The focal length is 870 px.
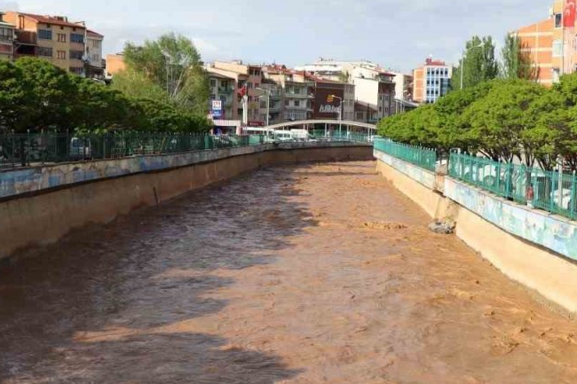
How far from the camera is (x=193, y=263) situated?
2539 cm

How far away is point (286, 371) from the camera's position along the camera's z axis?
560 inches

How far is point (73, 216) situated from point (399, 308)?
52.3ft

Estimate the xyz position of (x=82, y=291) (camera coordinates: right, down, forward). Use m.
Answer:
(-5.03, 2.43, 21.14)

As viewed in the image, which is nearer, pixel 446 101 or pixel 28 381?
pixel 28 381

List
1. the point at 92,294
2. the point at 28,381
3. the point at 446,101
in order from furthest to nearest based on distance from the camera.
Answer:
the point at 446,101
the point at 92,294
the point at 28,381

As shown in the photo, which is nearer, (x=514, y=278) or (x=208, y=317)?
(x=208, y=317)

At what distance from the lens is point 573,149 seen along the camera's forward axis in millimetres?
22252

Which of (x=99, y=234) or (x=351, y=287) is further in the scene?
(x=99, y=234)

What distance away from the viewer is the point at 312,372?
1416 centimetres

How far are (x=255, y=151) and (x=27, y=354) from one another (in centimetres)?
6475

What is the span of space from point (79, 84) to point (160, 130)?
56.1 ft

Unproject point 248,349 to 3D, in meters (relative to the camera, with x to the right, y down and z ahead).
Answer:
(-0.73, 2.84, 15.58)

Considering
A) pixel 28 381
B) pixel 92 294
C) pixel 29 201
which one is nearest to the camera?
pixel 28 381

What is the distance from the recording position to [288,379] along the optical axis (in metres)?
13.7

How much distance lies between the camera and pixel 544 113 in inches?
959

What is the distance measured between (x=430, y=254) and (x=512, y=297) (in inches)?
258

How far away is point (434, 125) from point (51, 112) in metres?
21.7

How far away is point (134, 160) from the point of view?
39.5 meters

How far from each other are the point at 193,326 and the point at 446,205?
20358mm

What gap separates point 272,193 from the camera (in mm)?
52326

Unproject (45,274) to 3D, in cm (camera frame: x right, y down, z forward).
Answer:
(-656, 223, 2342)

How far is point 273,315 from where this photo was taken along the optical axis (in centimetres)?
1839
